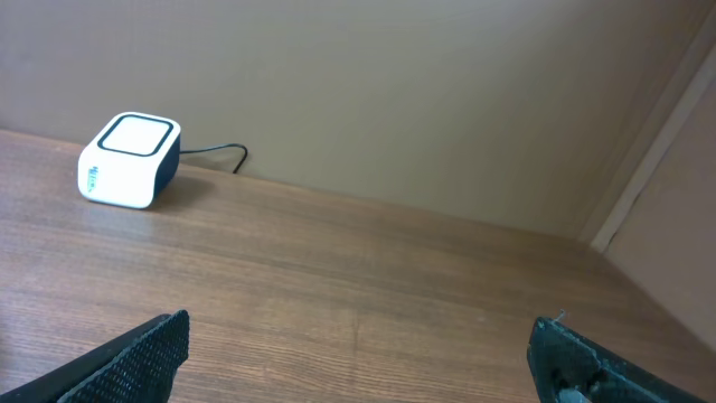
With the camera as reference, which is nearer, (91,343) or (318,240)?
(91,343)

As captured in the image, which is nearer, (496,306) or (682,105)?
(496,306)

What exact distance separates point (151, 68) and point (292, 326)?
1.496 ft

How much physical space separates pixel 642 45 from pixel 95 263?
2.620 ft

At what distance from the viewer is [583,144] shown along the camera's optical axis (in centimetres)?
62.6

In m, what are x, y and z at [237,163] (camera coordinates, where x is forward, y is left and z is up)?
(0.618, 0.199, 0.062)

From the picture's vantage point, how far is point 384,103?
0.58m

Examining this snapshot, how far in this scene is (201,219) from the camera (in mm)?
473

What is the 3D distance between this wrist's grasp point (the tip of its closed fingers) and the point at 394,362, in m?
0.27

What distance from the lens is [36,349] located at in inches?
10.54

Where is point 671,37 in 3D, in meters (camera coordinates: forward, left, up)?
(0.559, -0.493, 0.253)

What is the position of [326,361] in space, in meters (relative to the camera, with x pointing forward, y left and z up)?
(0.318, 0.025, -0.141)

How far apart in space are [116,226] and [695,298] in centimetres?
78.6

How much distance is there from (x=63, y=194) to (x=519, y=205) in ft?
2.32

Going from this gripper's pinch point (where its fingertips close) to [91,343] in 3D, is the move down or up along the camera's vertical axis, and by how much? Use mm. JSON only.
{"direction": "down", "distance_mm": 77}

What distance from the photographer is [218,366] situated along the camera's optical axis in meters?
0.29

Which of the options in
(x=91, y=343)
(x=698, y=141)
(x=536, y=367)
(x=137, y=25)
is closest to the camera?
(x=536, y=367)

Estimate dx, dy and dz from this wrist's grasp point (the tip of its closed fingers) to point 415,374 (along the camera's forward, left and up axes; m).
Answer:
(0.231, -0.055, -0.122)

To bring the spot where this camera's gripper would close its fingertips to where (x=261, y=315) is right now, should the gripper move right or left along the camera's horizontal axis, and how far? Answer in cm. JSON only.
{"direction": "left", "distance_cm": 8.9}

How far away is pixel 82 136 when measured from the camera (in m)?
0.59

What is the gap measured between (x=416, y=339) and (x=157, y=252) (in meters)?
0.29

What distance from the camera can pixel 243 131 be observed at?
596 millimetres

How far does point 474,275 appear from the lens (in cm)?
50.0

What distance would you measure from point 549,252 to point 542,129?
0.21 meters

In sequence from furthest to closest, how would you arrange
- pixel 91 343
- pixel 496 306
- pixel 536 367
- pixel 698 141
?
pixel 698 141, pixel 496 306, pixel 91 343, pixel 536 367

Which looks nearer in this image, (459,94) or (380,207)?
(459,94)

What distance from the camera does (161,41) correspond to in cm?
53.4
